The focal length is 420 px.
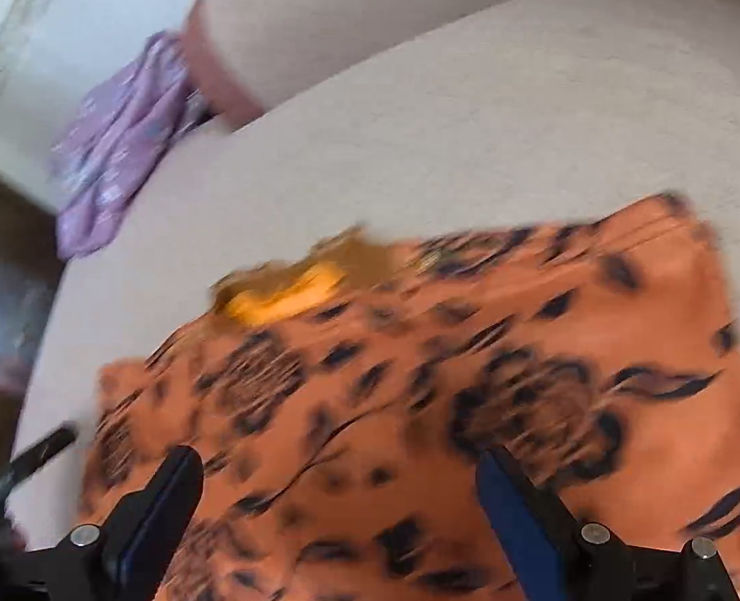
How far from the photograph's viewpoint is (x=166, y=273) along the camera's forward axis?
453 millimetres

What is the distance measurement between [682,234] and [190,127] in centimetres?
72.9

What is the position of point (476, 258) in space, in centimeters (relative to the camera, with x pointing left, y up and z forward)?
(-5.9, 2.4, 22.9)

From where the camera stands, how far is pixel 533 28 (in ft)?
1.111

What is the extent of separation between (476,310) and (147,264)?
451 millimetres

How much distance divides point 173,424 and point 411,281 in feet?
0.647

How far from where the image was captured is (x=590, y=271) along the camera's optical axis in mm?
179

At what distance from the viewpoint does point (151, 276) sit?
0.472 meters

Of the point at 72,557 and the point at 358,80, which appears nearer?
the point at 72,557

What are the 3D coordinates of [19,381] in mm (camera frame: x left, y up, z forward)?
(1062, -229, 931)

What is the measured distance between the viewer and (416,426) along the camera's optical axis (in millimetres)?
185

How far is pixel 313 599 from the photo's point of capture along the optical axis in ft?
0.504

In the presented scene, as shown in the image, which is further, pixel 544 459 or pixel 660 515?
pixel 544 459

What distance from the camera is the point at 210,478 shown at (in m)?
0.226

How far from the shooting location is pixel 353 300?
0.834ft

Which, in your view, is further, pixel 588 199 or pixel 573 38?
pixel 573 38

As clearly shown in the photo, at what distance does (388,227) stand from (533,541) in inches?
9.59

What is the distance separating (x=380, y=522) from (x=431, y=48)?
18.32 inches

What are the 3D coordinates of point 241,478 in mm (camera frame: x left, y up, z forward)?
(72, -101, 216)

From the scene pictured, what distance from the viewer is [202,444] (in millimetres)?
248

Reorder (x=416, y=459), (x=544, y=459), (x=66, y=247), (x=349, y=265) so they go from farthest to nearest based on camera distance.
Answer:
(x=66, y=247) > (x=349, y=265) > (x=416, y=459) > (x=544, y=459)

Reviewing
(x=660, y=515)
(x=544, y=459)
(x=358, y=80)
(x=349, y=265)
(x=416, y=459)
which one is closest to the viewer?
(x=660, y=515)

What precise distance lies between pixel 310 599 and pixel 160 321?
33.6 centimetres
